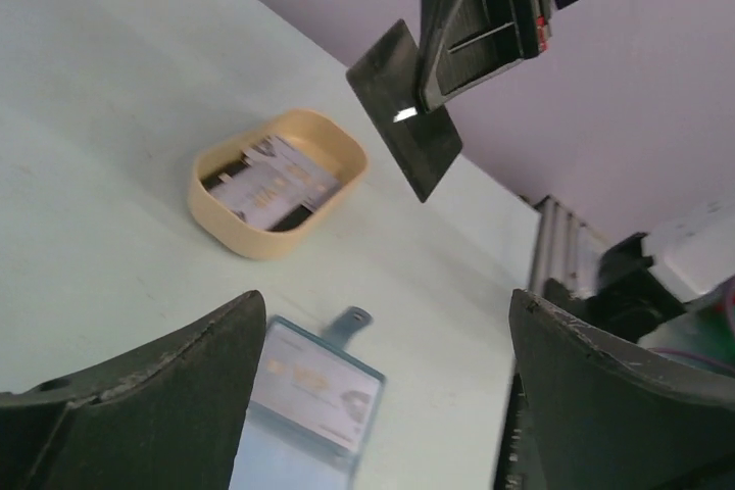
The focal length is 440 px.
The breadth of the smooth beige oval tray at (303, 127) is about 0.112 m.
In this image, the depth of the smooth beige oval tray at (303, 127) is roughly 0.469 m.
